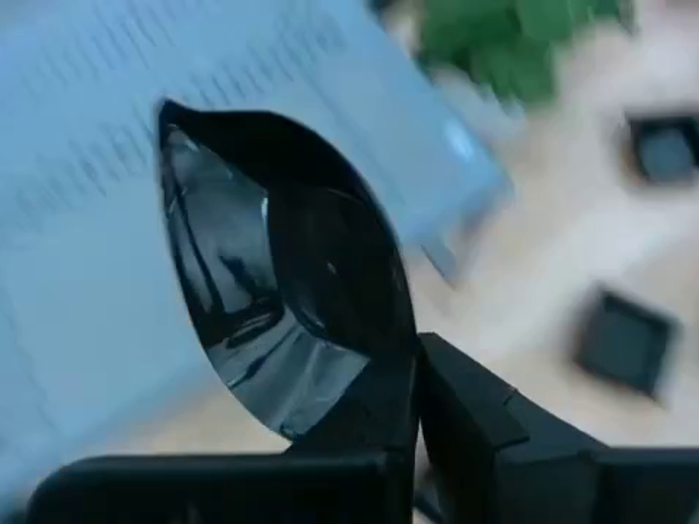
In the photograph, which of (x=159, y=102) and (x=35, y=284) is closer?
(x=35, y=284)

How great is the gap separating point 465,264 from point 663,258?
5.88 inches

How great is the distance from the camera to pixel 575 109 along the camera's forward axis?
15.31 inches

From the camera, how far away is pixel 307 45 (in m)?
0.237

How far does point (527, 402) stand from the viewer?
7.0 centimetres

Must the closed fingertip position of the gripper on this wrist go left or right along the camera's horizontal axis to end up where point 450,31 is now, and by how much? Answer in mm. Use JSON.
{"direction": "right", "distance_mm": 46}

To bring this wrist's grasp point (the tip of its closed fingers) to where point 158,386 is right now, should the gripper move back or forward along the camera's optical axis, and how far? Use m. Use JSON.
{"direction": "forward", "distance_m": 0.080}

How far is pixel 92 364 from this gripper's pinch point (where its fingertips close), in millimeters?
147

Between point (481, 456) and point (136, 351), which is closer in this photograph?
point (481, 456)

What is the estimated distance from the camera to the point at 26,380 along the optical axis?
7.61 inches

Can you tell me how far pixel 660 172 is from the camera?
0.361m

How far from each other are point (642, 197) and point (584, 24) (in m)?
0.159

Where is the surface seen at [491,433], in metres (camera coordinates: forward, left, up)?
(0.061, -0.019, -0.023)

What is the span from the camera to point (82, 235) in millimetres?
213

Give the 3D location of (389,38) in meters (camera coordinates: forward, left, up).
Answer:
(0.235, -0.020, 0.112)

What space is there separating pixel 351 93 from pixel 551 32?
132 mm

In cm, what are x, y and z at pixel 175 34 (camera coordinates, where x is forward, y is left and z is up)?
(24.5, 8.9, 11.7)

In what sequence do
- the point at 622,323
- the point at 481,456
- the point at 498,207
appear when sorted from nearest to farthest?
the point at 481,456, the point at 622,323, the point at 498,207

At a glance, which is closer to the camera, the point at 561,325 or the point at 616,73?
the point at 561,325

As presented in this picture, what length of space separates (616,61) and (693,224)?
0.158 m

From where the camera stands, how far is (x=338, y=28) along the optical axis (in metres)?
0.239

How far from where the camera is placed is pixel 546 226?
0.359 m

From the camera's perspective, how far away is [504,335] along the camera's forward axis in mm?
335

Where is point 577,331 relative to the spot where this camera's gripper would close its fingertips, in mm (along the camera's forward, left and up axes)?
(223, -150, -30)

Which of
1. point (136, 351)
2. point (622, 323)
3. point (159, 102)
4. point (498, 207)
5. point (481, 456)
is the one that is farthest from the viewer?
point (498, 207)

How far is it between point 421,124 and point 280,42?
85 mm

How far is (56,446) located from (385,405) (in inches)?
6.80
